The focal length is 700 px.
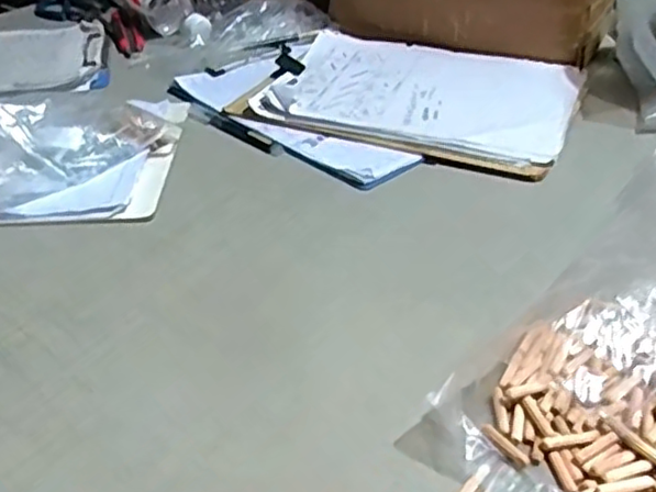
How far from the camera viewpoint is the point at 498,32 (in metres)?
0.801

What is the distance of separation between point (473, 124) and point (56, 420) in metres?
0.456

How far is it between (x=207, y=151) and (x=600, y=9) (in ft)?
1.536

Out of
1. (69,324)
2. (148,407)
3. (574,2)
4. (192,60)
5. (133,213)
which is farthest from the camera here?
(192,60)

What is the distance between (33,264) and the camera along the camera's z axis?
1.716 ft

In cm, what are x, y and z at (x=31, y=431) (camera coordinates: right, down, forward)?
(-16.8, 10.5, 39.8)

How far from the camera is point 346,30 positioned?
34.40 inches

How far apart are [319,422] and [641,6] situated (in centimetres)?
53.5

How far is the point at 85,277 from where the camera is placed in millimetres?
503

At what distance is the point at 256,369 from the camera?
0.433 meters

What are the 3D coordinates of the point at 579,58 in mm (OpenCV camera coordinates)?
(285, -213, 795)

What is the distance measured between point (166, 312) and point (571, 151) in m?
0.392

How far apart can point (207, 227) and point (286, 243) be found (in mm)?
68

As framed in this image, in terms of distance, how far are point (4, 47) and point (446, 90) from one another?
1.901 feet

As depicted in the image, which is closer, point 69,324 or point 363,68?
point 69,324

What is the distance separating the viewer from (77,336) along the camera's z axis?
45.5 cm

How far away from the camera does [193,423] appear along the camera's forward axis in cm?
39.6

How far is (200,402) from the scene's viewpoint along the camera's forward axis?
40.9cm

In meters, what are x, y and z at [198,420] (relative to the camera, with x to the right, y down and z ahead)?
(-0.074, 0.099, 0.398)

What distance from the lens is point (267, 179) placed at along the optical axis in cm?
61.6

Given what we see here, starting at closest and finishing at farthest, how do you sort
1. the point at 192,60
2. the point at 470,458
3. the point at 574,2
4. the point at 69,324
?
the point at 470,458 < the point at 69,324 < the point at 574,2 < the point at 192,60

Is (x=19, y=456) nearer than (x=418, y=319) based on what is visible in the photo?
Yes

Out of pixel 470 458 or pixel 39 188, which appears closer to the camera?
pixel 470 458
